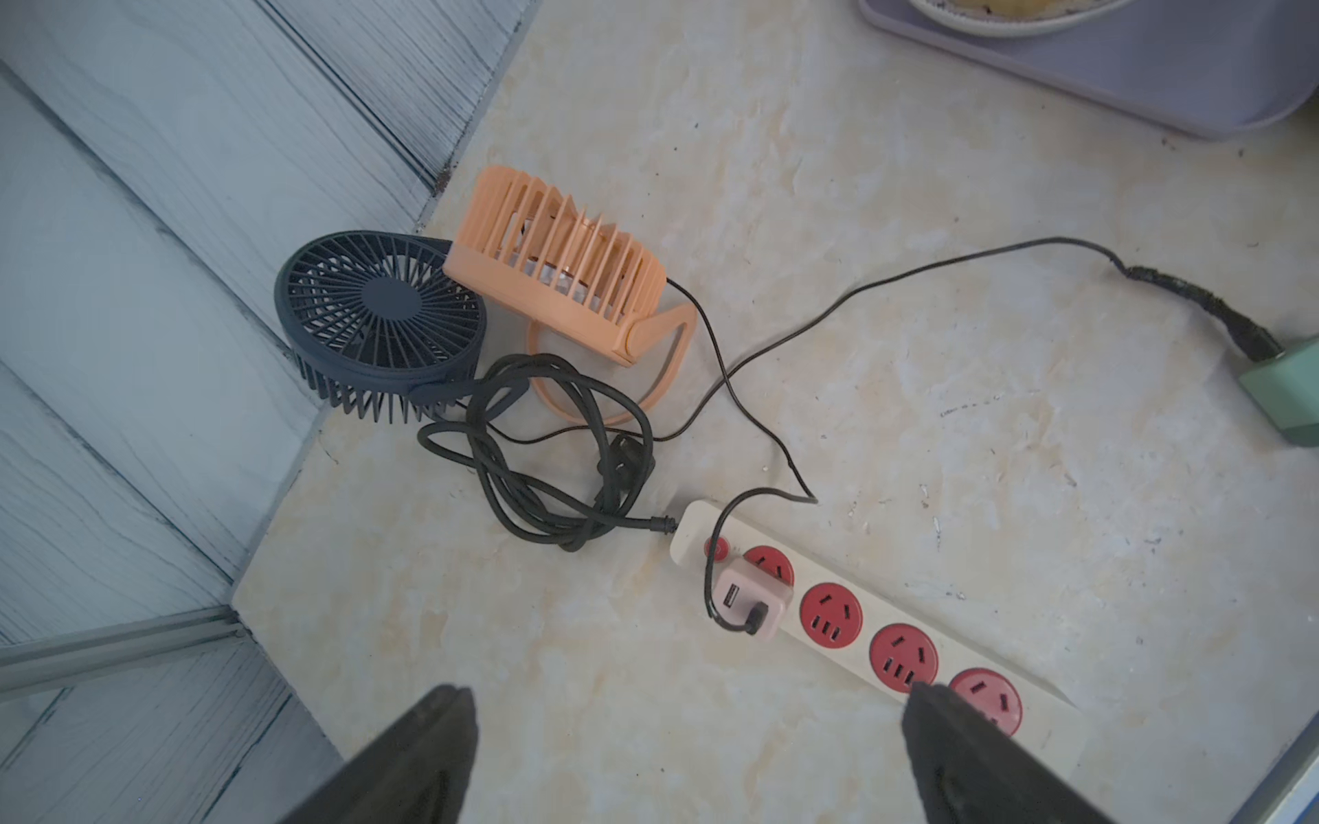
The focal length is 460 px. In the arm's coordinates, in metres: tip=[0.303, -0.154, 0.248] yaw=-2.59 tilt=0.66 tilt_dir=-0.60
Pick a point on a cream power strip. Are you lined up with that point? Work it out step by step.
Cream power strip: pixel (829, 618)
Going straight down, the gripper lands at: (776, 565)
Gap right in the picture ≈ 0.031 m
Gap up in the picture ≈ -0.027 m
Picture right, in the arm's axes = (cos(yaw), sin(yaw)) = (cos(-2.59), sin(-2.59)) = (-0.852, -0.524)
Picture up, in the arm's axes = (-sin(yaw), cos(yaw)) = (0.524, -0.852)
Move = gap right × picture right + gap up × picture up = 0.031 × (-0.852, -0.524) + (-0.027) × (0.524, -0.852) = (-0.041, 0.007) m
Target = tip + move = (0.303, -0.154) + (-0.041, 0.007) = (0.262, -0.147) m
Length of the move = √((-0.041)² + 0.007²) = 0.042 m
Lined up (within 0.02 m)? 0.042 ≥ 0.02, so no
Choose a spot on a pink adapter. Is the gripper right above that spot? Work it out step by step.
Pink adapter: pixel (753, 594)
Going straight down, the gripper lands at: (776, 565)
Gap right in the picture ≈ -0.008 m
Gap up in the picture ≈ -0.009 m
Picture right, in the arm's axes = (cos(yaw), sin(yaw)) = (cos(-2.59), sin(-2.59)) = (-0.852, -0.524)
Picture up, in the arm's axes = (-sin(yaw), cos(yaw)) = (0.524, -0.852)
Move = gap right × picture right + gap up × picture up = -0.008 × (-0.852, -0.524) + (-0.009) × (0.524, -0.852) = (0.002, 0.012) m
Target = tip + move = (0.303, -0.154) + (0.002, 0.012) = (0.305, -0.142) m
Length of the move = √(0.002² + 0.012²) = 0.012 m
Lined up (within 0.02 m)? 0.012 < 0.02, so yes
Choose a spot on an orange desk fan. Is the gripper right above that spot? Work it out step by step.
Orange desk fan: pixel (563, 264)
Going straight down, the gripper lands at: (776, 565)
Gap right in the picture ≈ -0.096 m
Gap up in the picture ≈ 0.154 m
Picture right, in the arm's axes = (cos(yaw), sin(yaw)) = (cos(-2.59), sin(-2.59)) = (-0.852, -0.524)
Picture up, in the arm's axes = (-sin(yaw), cos(yaw)) = (0.524, -0.852)
Move = gap right × picture right + gap up × picture up = -0.096 × (-0.852, -0.524) + 0.154 × (0.524, -0.852) = (0.162, -0.081) m
Target = tip + move = (0.303, -0.154) + (0.162, -0.081) = (0.465, -0.235) m
Length of the move = √(0.162² + (-0.081)²) = 0.181 m
Lined up (within 0.02 m)? 0.181 ≥ 0.02, so no
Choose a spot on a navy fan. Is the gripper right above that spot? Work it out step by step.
Navy fan: pixel (385, 321)
Going straight down, the gripper lands at: (776, 565)
Gap right in the picture ≈ -0.251 m
Gap up in the picture ≈ 0.152 m
Picture right, in the arm's axes = (cos(yaw), sin(yaw)) = (cos(-2.59), sin(-2.59)) = (-0.852, -0.524)
Picture up, in the arm's axes = (-sin(yaw), cos(yaw)) = (0.524, -0.852)
Move = gap right × picture right + gap up × picture up = -0.251 × (-0.852, -0.524) + 0.152 × (0.524, -0.852) = (0.293, 0.002) m
Target = tip + move = (0.303, -0.154) + (0.293, 0.002) = (0.596, -0.152) m
Length of the move = √(0.293² + 0.002²) = 0.293 m
Lined up (within 0.02 m)? 0.293 ≥ 0.02, so no
